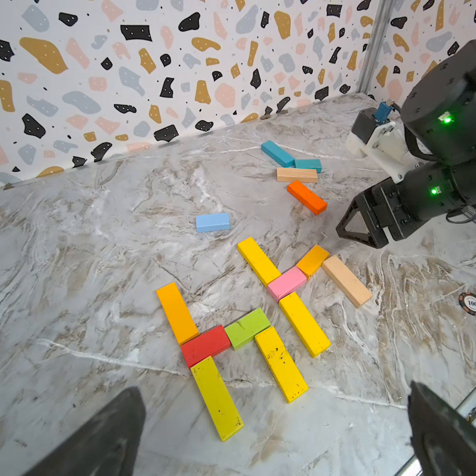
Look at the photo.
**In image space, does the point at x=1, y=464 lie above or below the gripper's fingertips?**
The point at x=1, y=464 appears below the gripper's fingertips in the picture.

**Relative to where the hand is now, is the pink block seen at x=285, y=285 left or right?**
Right, I think.

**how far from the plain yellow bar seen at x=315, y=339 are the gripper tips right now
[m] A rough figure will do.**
The gap is 0.29 meters.

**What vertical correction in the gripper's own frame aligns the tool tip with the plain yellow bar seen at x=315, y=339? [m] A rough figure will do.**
The gripper should go 0.19 meters down.

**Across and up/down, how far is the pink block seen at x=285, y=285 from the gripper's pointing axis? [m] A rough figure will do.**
You'd move 0.02 meters right and 0.15 meters down.

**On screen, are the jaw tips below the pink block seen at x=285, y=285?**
Yes.

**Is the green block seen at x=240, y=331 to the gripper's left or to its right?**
It's left for the green block seen at x=240, y=331.

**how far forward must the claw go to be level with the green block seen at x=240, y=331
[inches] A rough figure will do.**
About 9 inches along the axis.

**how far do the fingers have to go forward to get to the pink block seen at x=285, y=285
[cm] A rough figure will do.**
Estimated 28 centimeters.

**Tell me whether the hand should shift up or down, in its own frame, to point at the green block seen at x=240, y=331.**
It's down in the gripper's frame.

